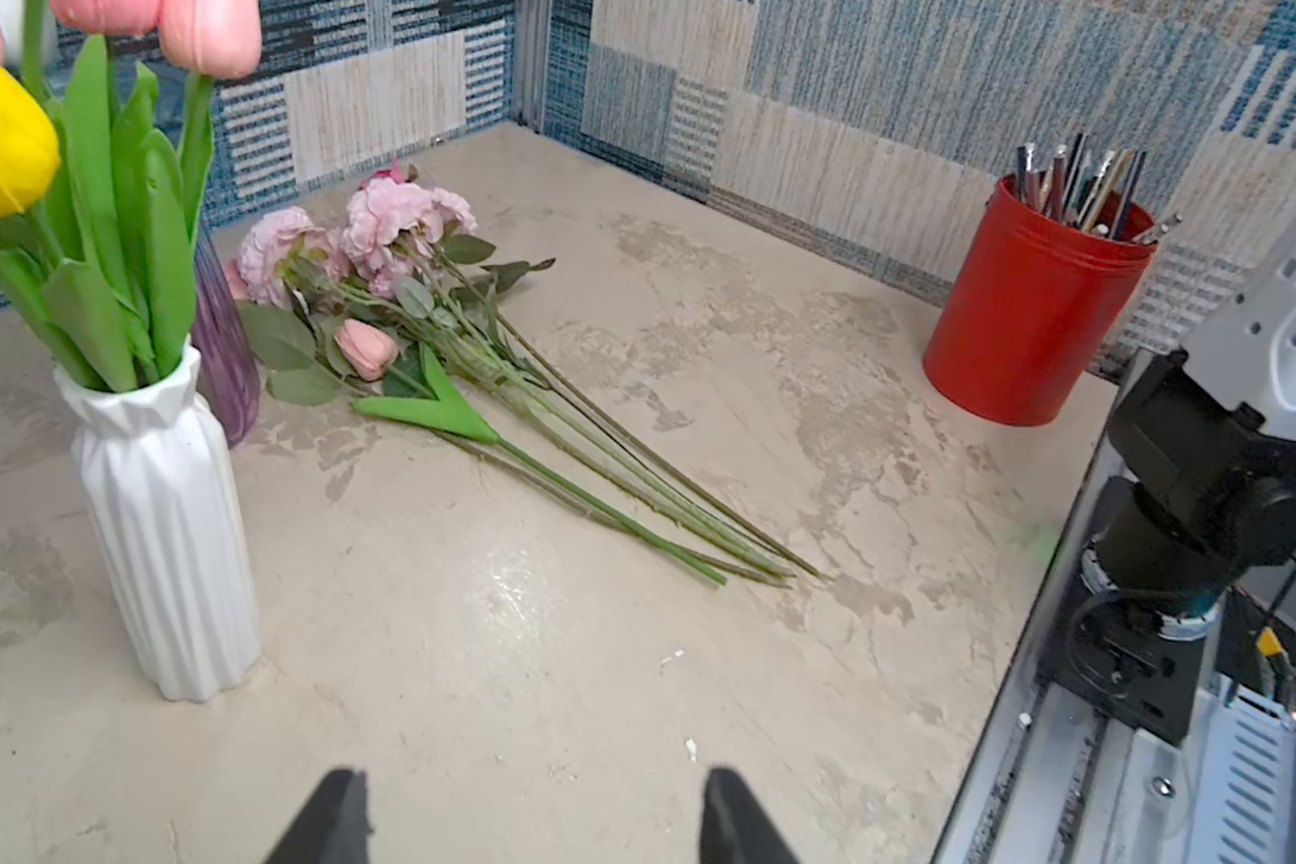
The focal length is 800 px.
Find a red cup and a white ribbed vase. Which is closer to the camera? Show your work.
Red cup: at (1048, 282), depth ≈ 56.4 cm
White ribbed vase: at (153, 451), depth ≈ 31.6 cm
Comparison: 31.6 < 56.4
Closer to the camera: white ribbed vase
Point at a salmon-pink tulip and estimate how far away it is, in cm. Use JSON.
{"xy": [209, 19], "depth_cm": 26.2}
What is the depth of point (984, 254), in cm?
60.1
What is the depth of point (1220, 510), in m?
0.413
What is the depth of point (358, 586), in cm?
46.7
